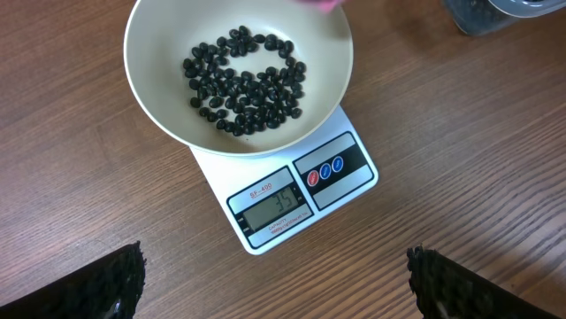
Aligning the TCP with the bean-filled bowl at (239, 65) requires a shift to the left.
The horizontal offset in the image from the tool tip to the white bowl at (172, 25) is 97 millimeters left.
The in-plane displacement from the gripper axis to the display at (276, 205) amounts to 7 millimeters left and 90 millimeters down.
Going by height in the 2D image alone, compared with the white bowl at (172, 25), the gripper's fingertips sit lower.
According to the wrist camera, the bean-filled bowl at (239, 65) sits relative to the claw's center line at 33 millimeters up.
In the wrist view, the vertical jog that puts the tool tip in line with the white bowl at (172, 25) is 68 millimeters up.
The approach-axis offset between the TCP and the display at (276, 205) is 161 millimeters.
